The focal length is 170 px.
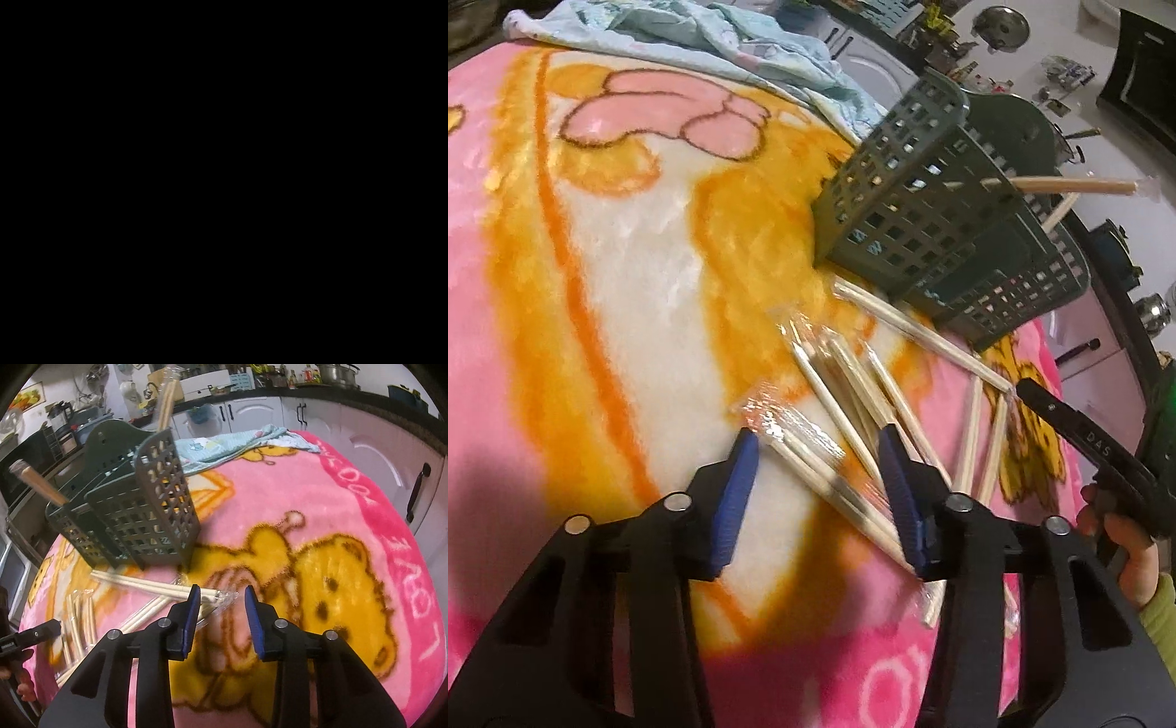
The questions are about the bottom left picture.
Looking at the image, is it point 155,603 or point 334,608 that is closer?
point 334,608

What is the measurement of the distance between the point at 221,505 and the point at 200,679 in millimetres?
201

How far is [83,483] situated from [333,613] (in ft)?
1.082

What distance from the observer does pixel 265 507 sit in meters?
0.204

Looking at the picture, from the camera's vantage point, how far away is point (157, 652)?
0.057 meters

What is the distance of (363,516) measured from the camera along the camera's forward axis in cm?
15.8

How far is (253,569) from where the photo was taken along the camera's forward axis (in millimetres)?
155

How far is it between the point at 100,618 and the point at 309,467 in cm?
38.2

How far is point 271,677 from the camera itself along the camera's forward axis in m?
0.092

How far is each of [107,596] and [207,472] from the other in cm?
27.0

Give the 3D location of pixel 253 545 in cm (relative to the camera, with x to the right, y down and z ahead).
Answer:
(3.1, -0.2, 17.1)

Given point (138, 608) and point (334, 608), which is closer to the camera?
point (334, 608)

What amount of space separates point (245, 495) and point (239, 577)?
12.7 centimetres

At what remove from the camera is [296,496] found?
20.5cm

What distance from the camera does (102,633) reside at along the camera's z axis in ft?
0.445

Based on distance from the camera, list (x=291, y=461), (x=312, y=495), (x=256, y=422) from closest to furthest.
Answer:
1. (x=312, y=495)
2. (x=291, y=461)
3. (x=256, y=422)

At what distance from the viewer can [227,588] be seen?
14.8cm

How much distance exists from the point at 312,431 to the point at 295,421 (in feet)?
0.932

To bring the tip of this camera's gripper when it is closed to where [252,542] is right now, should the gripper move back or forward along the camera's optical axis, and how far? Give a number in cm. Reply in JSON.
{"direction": "forward", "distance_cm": 4.5}

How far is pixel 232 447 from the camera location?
33.2 cm

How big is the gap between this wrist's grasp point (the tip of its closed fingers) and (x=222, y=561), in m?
0.045

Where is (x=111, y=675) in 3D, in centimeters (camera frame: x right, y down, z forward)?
(-4.2, 4.9, 4.1)

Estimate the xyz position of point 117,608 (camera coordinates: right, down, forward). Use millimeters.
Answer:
(-115, 66, 154)

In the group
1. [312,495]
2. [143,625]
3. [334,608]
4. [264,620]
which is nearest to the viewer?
[264,620]

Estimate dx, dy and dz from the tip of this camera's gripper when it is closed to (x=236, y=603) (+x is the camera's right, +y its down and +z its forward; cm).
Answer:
(1.1, 0.9, 0.8)

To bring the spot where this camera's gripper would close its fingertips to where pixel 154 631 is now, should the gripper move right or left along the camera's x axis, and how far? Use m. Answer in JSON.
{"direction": "left", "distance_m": 0.033}

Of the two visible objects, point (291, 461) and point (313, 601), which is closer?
point (313, 601)
